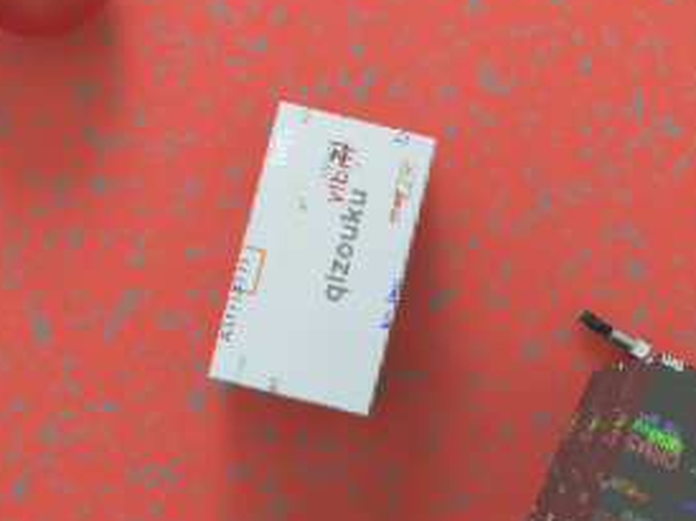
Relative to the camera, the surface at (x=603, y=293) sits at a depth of 76.4 cm.
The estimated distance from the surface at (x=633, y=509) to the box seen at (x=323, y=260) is 19.0 cm.
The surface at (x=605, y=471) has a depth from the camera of 57.8 cm.
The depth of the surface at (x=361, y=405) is 68.7 cm.
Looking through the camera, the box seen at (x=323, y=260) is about 69.3 cm away.
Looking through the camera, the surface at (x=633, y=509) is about 56.4 cm away.
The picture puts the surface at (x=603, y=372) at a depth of 71.5 cm.
